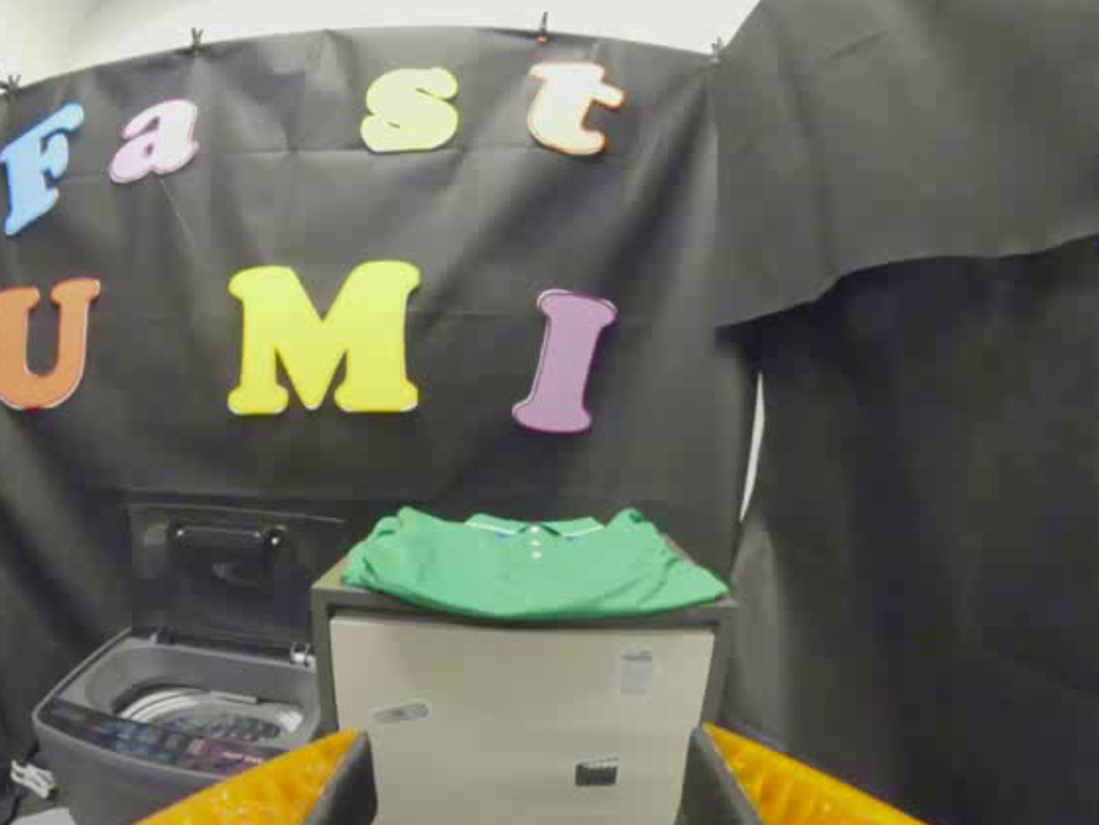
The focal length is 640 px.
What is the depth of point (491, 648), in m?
0.535
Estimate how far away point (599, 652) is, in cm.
54.1
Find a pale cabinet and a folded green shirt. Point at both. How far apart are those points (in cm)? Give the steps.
Pale cabinet: pixel (520, 820), depth ≈ 59.6 cm
Folded green shirt: pixel (532, 564), depth ≈ 60.8 cm
Offset across the image ≈ 32.5 cm
Depth offset = 60.8 − 59.6 = 1.2 cm
Total distance = √(offset across the image² + depth offset²) = √(32.5² + 1.2²) = 32.5 cm
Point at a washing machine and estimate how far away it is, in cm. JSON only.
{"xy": [176, 731], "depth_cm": 61.6}
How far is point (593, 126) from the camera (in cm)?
103.0
